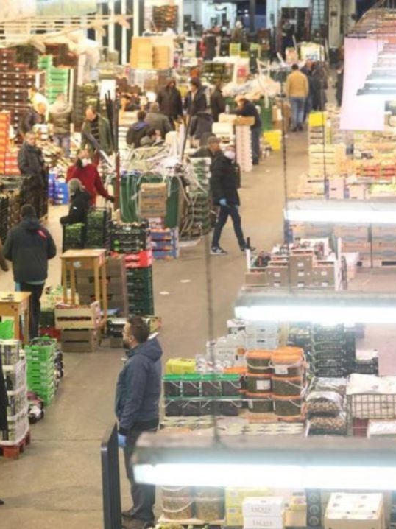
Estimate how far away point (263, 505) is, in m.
11.688
